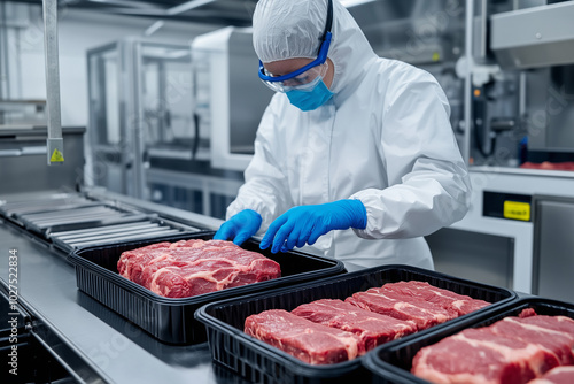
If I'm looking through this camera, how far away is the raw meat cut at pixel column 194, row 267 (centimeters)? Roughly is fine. 140 centimeters
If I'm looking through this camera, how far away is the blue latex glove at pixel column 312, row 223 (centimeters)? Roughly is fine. 153 centimeters
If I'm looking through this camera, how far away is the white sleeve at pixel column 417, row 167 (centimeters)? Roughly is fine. 166 centimeters
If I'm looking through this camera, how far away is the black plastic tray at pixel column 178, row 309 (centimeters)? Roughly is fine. 125 centimeters
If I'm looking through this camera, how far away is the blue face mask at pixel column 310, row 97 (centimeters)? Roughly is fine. 176 centimeters
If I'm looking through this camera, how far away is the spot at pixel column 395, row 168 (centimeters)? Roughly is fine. 171 centimeters
